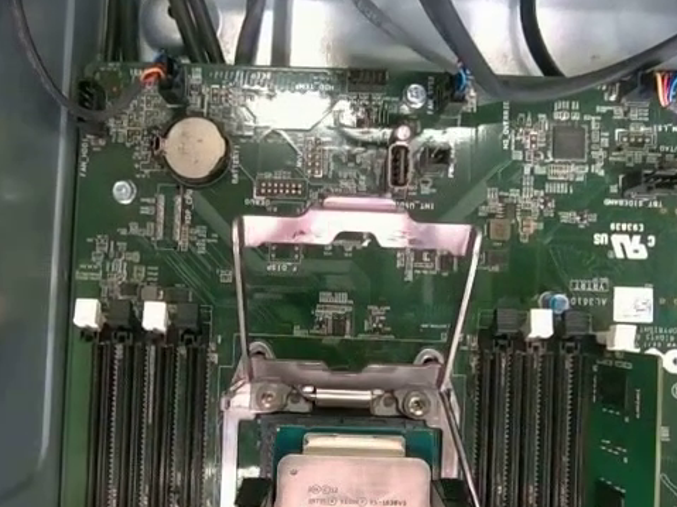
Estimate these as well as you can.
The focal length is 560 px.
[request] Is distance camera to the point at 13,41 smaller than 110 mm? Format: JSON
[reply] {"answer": false}
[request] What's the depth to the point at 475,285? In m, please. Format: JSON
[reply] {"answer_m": 0.18}
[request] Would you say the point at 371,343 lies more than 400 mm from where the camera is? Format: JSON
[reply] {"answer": false}
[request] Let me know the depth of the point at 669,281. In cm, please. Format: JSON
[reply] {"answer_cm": 19}
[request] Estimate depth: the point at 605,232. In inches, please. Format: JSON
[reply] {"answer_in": 7}
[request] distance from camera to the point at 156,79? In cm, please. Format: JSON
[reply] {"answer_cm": 17}
